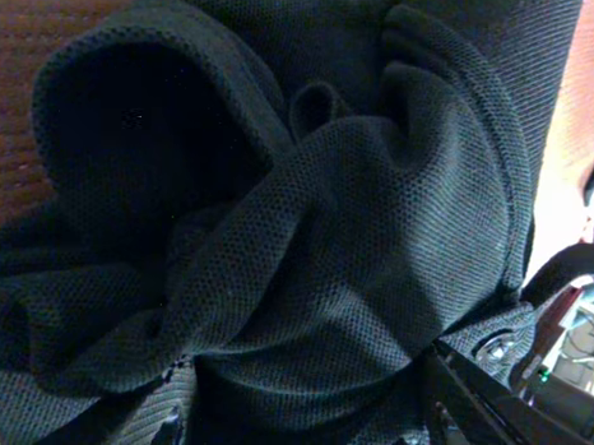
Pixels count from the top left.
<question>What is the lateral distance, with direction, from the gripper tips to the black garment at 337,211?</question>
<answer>0.006 m right</answer>
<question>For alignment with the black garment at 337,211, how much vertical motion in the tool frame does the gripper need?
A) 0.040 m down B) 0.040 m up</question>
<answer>B</answer>
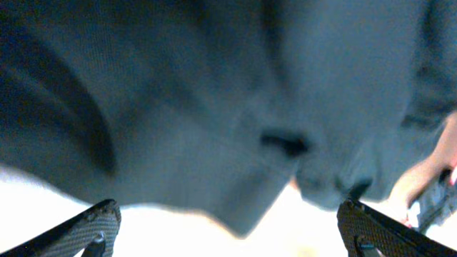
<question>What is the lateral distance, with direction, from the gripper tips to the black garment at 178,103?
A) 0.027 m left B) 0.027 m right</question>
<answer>A</answer>
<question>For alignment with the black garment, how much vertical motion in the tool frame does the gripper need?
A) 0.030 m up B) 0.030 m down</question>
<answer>A</answer>
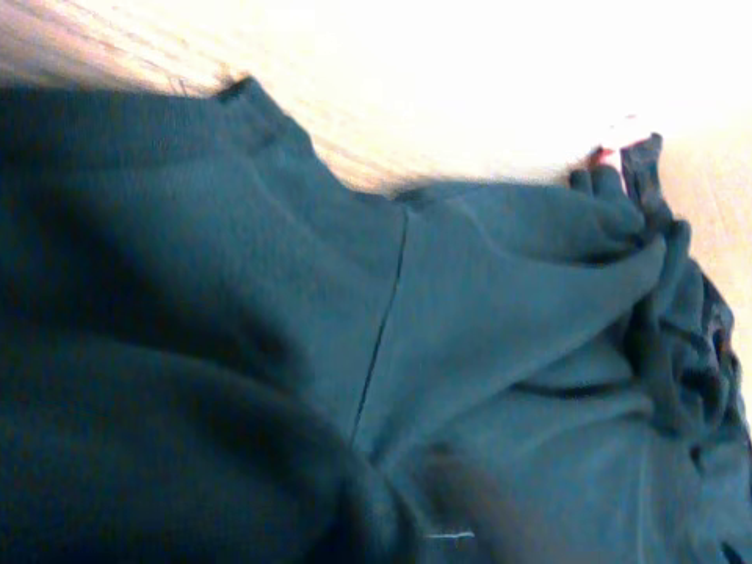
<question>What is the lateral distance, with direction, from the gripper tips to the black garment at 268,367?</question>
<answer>0.011 m left</answer>
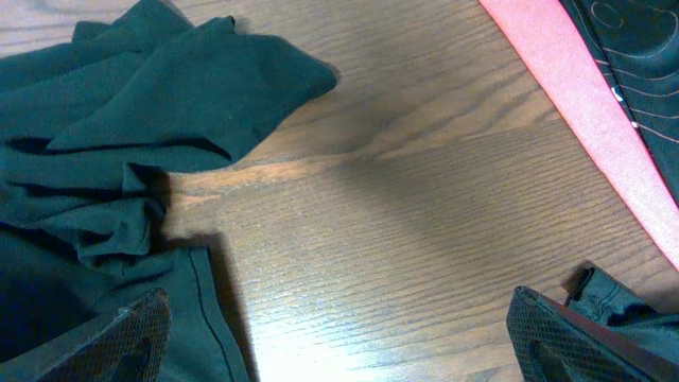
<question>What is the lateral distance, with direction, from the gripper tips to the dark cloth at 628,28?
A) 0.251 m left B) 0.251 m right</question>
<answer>B</answer>
